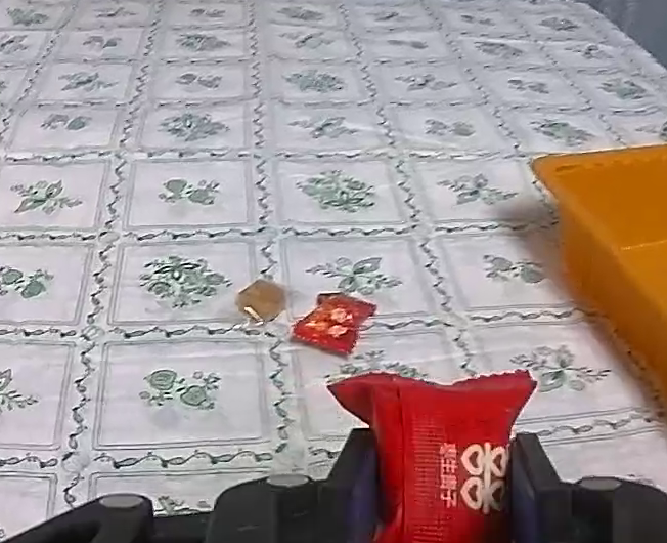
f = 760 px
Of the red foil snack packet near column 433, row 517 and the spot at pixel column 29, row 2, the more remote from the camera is the spot at pixel column 29, row 2.
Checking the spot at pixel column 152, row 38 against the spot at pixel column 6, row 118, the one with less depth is the spot at pixel column 6, row 118.
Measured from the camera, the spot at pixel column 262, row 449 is 0.355 meters away.
